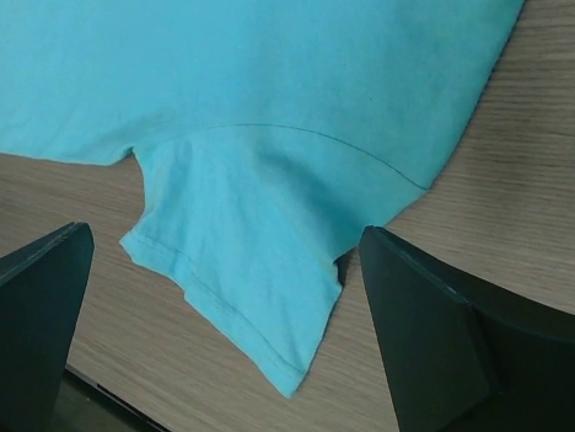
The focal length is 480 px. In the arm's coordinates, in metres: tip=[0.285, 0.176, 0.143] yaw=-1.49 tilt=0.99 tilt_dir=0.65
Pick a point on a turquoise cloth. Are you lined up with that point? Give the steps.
Turquoise cloth: at (288, 44)
Spot straight below the gripper: (381, 195)
Error right in the picture ~ -0.056 m
Error up in the picture ~ 0.081 m
Picture right, in the arm's axes = (cos(yaw), sin(yaw)) = (cos(-1.49), sin(-1.49)) = (0.081, -0.997)
Picture up, in the arm's axes = (-sin(yaw), cos(yaw)) = (0.997, 0.081)
Move = error right * picture right + error up * picture up = -0.056 * (0.081, -0.997) + 0.081 * (0.997, 0.081) = (0.076, 0.062) m
New position = tip + move = (0.285, 0.176) + (0.076, 0.062) = (0.361, 0.238) m
Length of the move = sqrt(0.076**2 + 0.062**2) = 0.098 m
Lined up (within 0.02 m)? 0.098 >= 0.02, so no
